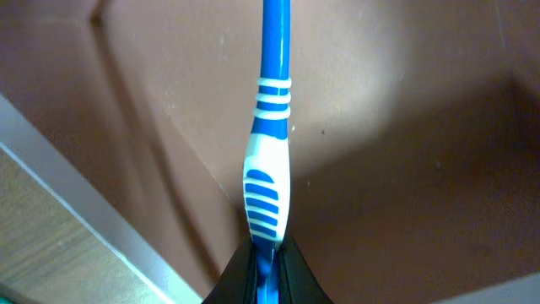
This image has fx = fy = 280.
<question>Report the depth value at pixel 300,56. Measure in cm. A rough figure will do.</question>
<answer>It's roughly 15 cm from the lens.</answer>
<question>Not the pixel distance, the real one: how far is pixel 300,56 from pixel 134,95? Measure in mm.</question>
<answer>97 mm</answer>
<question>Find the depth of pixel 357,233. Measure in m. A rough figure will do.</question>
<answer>Roughly 0.18 m from the viewpoint.</answer>
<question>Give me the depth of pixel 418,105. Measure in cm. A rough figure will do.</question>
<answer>About 16 cm from the camera.</answer>
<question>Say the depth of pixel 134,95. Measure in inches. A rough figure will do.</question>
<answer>Estimated at 6 in.</answer>
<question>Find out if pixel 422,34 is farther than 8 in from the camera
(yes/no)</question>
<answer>No.</answer>
